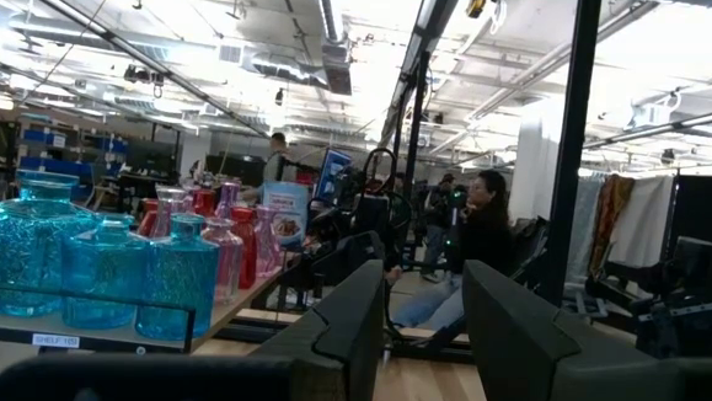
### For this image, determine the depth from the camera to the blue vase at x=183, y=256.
34.5 centimetres

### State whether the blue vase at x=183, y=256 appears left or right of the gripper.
left

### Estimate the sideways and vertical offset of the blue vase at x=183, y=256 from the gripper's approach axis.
19.3 centimetres to the left, 10.1 centimetres down

